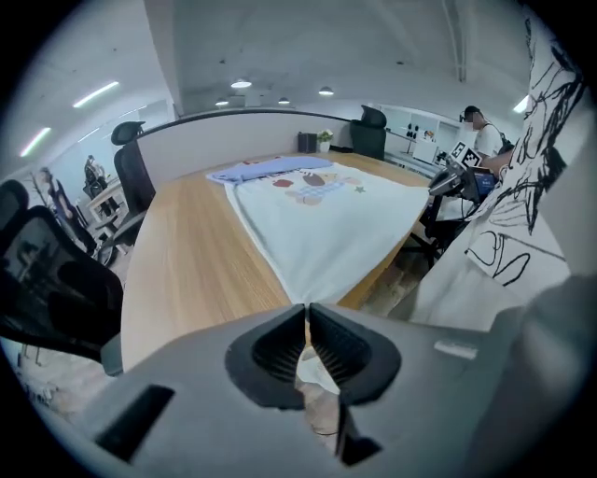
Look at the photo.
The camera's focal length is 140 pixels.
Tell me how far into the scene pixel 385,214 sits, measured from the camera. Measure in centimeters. 28 cm
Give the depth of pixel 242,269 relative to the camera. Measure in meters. 0.17 m
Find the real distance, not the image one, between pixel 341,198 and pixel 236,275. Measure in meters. 0.27 m
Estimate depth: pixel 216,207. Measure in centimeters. 29 cm
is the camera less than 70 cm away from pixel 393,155 no
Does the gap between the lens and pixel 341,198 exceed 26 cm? yes
